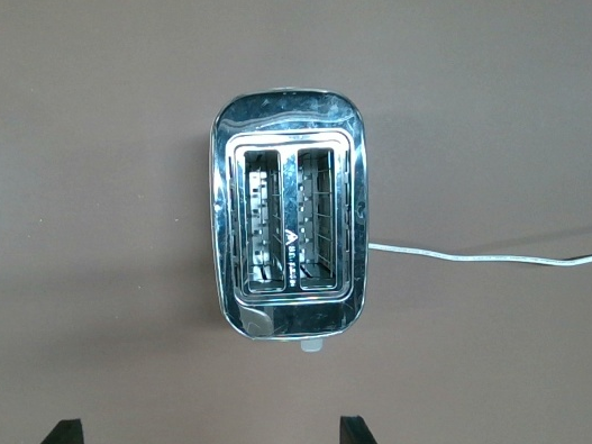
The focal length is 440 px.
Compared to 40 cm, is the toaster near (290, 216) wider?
nope
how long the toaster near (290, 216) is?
roughly 25 cm
